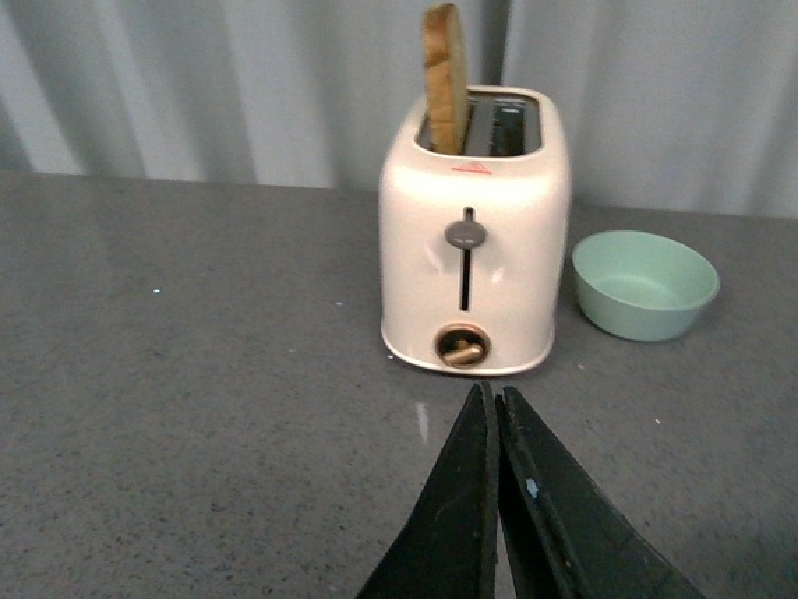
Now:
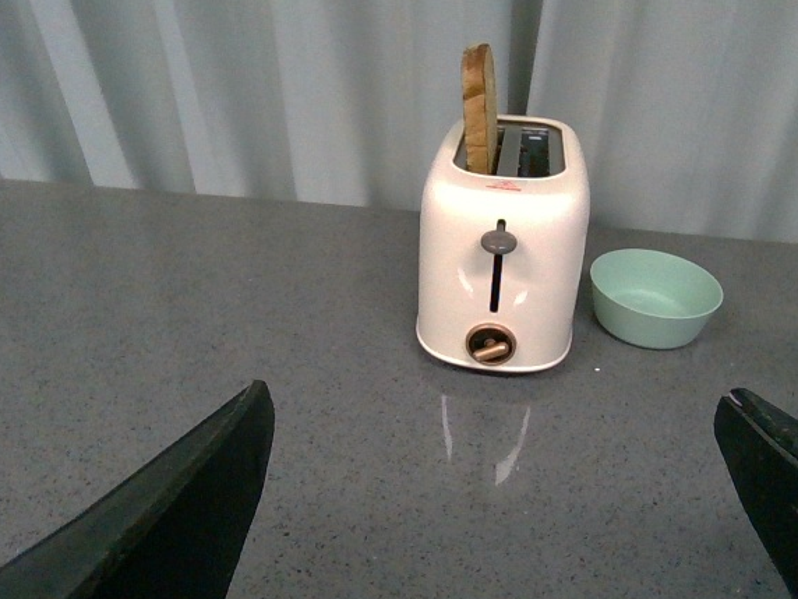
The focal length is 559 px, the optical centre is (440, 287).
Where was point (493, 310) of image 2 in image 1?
[463, 309]
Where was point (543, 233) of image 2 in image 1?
[517, 222]
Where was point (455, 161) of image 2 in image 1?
[418, 139]
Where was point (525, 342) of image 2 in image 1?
[500, 343]
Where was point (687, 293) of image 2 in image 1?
[679, 279]
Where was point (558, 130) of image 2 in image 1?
[535, 102]
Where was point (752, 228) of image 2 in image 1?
[745, 203]
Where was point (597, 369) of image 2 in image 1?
[582, 367]
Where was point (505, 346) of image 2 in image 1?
[478, 349]
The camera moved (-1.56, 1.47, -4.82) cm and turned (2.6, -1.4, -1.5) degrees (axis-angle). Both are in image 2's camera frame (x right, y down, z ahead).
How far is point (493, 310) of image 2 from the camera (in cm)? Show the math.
Same point in image 1: (463, 309)
Lens distortion: small
Corrected for the turn = (463, 309) rotated by (-2.6, 1.4, 1.5) degrees = (476, 335)
Parallax in y = 335 - 310 = 25 px
Pixels from centre = 335 - 287 = 48 px
Depth = (focal length · move down - pixels from centre · move ahead) / parallax = (559 · 1.47 - 48 · (-4.82)) / 25 = (821.73 - (-231.36)) / 25 = 1053.09 / 25 = 42.1 cm
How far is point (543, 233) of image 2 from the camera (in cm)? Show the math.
Same point in image 1: (517, 222)
Lens distortion: small
Corrected for the turn = (517, 222) rotated by (-2.6, 1.4, 1.5) degrees = (532, 250)
Parallax in y = 250 - 233 = 17 px
Pixels from centre = 250 - 287 = -37 px
Depth = (focal length · move down - pixels from centre · move ahead) / parallax = (559 · 1.47 - (-37) · (-4.82)) / 17 = (821.73 - 178.34) / 17 = 643.39 / 17 = 37.8 cm
